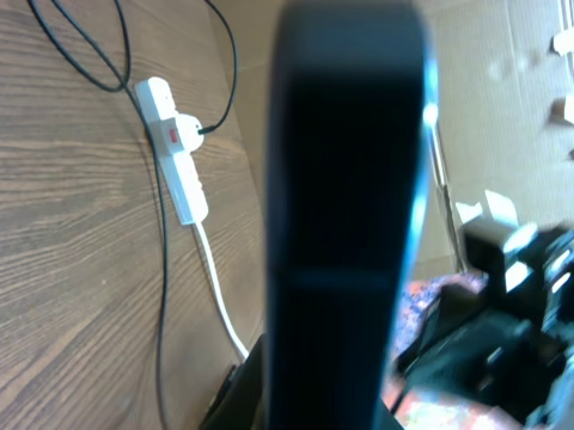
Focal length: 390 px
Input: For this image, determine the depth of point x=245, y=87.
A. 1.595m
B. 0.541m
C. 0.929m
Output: C.
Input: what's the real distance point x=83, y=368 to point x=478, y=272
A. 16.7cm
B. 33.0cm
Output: B.
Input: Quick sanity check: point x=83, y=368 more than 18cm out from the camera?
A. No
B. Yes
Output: B.
